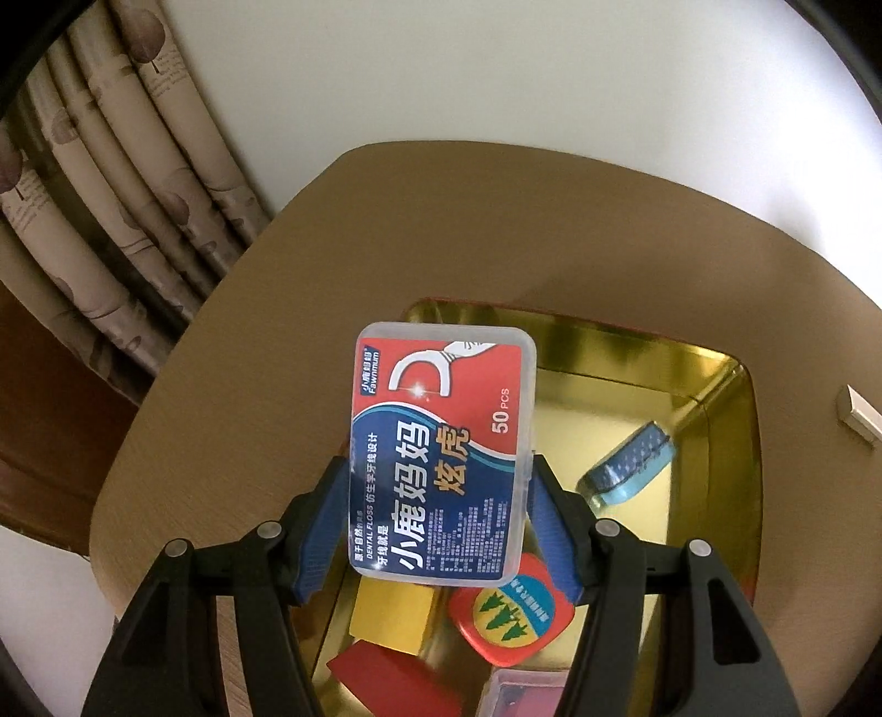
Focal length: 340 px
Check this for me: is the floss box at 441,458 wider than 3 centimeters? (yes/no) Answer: Yes
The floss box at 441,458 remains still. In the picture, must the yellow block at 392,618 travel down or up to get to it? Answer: Up
